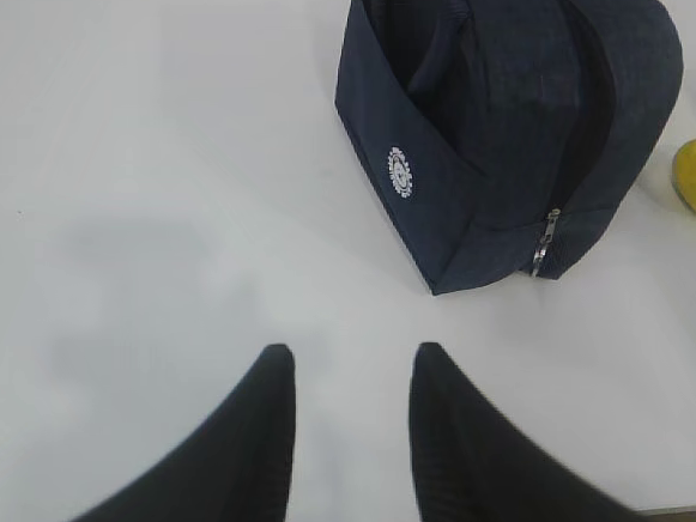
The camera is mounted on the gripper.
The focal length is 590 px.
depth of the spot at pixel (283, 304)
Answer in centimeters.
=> 36.5
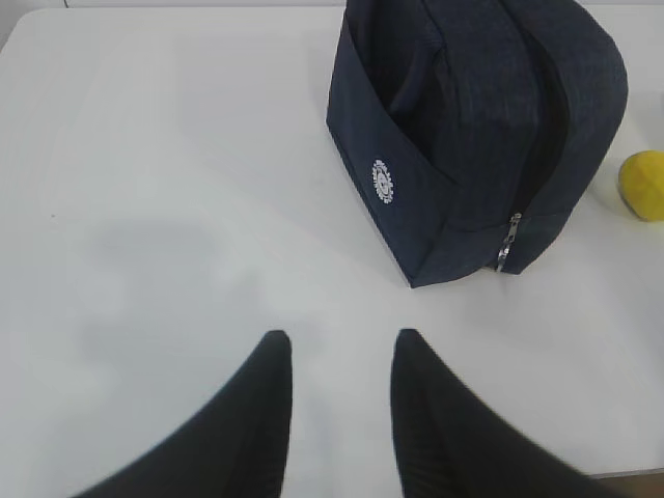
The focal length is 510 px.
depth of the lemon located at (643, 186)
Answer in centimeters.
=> 40.8
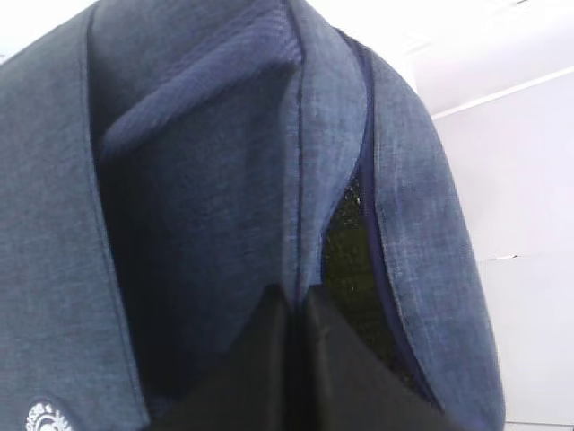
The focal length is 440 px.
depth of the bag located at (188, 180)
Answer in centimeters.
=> 11.5
